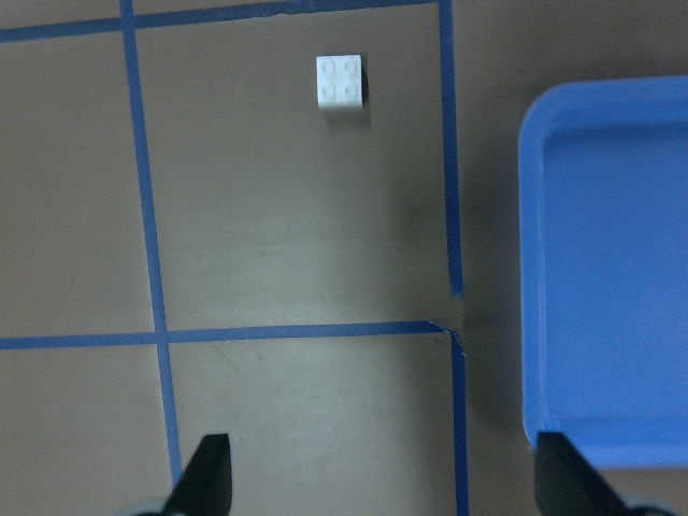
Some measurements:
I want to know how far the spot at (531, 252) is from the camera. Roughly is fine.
14 inches
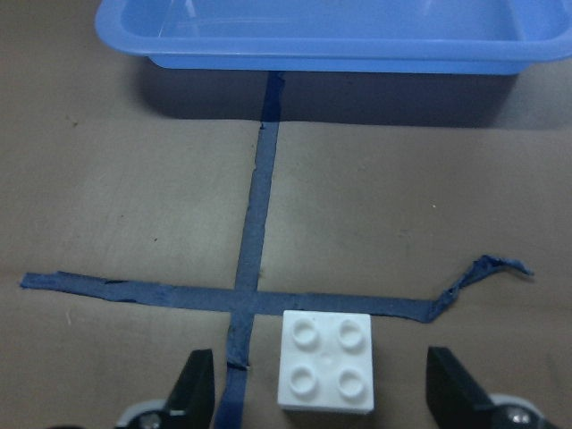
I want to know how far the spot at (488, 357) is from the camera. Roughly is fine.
6 inches
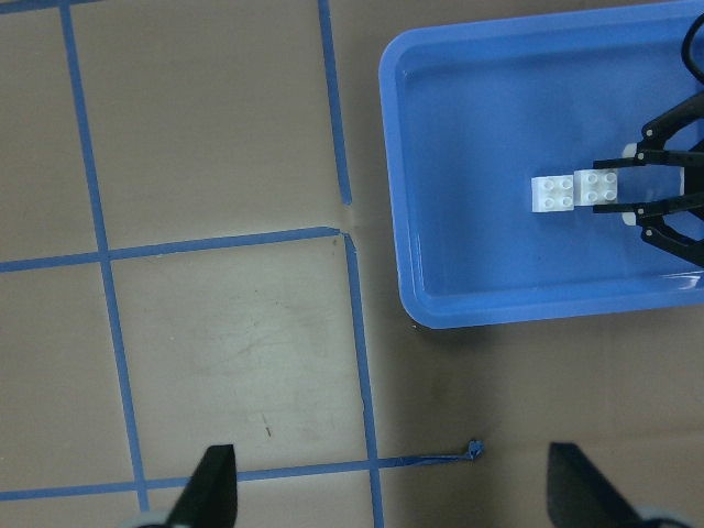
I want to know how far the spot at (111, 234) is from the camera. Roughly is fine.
19 inches
